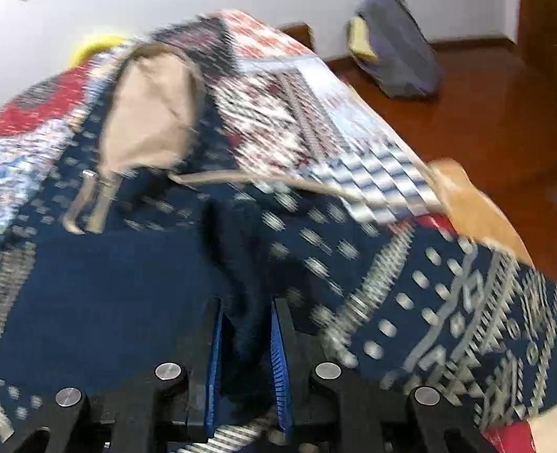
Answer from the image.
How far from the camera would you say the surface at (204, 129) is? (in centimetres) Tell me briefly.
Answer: In this image, the depth of the surface at (204, 129) is roughly 35.7 centimetres.
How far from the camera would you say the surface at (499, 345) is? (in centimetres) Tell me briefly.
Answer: In this image, the depth of the surface at (499, 345) is roughly 14.7 centimetres.
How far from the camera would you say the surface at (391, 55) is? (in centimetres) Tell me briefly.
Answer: In this image, the depth of the surface at (391, 55) is roughly 106.1 centimetres.
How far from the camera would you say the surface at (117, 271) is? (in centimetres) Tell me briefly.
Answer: In this image, the depth of the surface at (117, 271) is roughly 20.6 centimetres.
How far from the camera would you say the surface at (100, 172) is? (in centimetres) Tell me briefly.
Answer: In this image, the depth of the surface at (100, 172) is roughly 29.5 centimetres.
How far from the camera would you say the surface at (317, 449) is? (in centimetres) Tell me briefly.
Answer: In this image, the depth of the surface at (317, 449) is roughly 13.7 centimetres.
